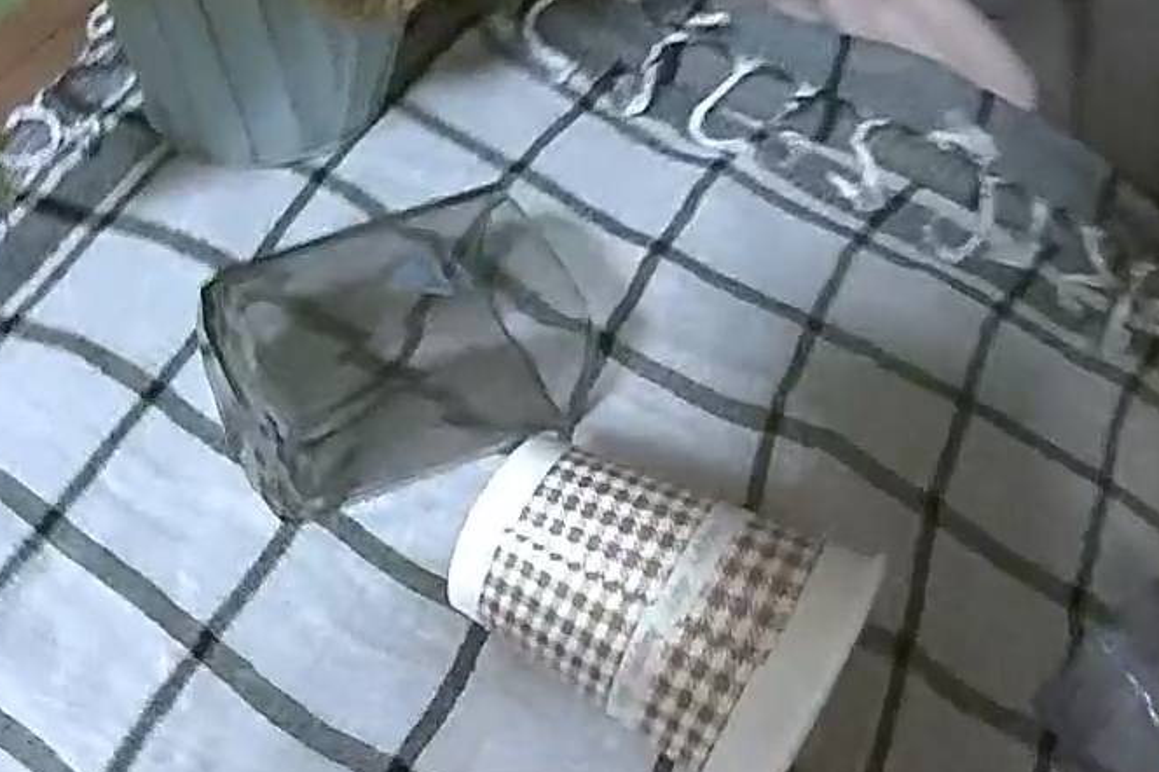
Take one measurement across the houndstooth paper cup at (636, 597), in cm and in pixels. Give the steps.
Actual span ≈ 9.3 cm
Endpoints: (470, 513), (826, 694)
Apparent span = sqrt((826 - 470)^2 + (694 - 513)^2) = 399 px
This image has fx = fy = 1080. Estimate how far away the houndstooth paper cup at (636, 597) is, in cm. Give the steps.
Distance = focal length * actual span / apparent span = 1080 * 9.3 / 399 = 25.2 cm
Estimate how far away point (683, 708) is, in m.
0.23
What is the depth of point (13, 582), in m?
0.28
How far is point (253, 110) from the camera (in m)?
0.35
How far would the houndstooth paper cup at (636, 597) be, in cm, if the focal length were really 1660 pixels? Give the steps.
Distance = focal length * actual span / apparent span = 1660 * 9.3 / 399 = 38.7 cm
